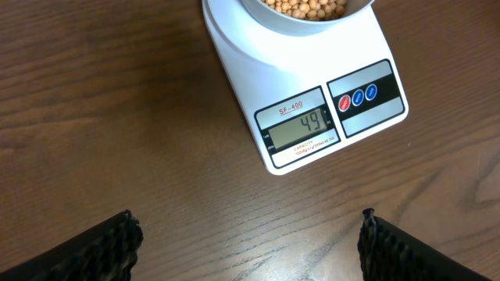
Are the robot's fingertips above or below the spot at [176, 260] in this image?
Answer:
above
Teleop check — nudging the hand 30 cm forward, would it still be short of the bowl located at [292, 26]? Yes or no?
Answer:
no
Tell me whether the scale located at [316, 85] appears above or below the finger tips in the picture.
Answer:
above
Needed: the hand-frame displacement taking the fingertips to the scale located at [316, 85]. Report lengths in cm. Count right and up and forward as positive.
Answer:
[5.9, 1.6, 15.7]
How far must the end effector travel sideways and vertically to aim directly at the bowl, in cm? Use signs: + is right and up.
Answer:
[2.9, 6.6]
